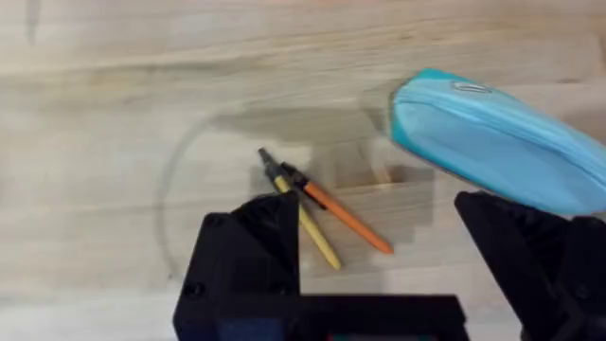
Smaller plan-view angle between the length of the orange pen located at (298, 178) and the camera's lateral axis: 39 degrees
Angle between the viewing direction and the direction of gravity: 3 degrees
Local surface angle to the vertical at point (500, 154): 22 degrees
